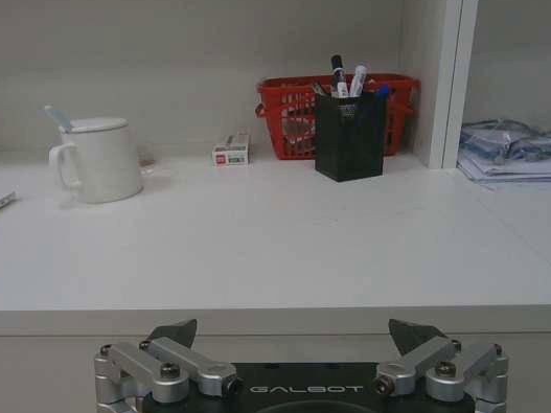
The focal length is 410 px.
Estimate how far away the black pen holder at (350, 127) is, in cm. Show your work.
Physical size ≈ 10.4 cm
Endpoints: (350, 98), (350, 179)
Size in pixels = 179 − 98 = 81 px
Distance = focal length × physical size / size in pixels = 410 × 10.4 / 81 = 52.6 cm
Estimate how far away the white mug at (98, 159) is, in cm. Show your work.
Physical size ≈ 10.1 cm
Endpoints: (51, 167), (136, 153)
Size in pixels = √((136 − 51)² + (167 − 153)²) = 86 px
Distance = focal length × physical size / size in pixels = 410 × 10.1 / 86 = 48.2 cm
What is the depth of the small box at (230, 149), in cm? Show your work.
Physical size ≈ 5.9 cm
Endpoints: (212, 149), (248, 149)
Size in pixels = 248 − 212 = 36 px
Distance = focal length × physical size / size in pixels = 410 × 5.9 / 36 = 67.2 cm
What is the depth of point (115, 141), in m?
0.507
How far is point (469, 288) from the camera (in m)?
0.307
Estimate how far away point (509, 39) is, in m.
0.720
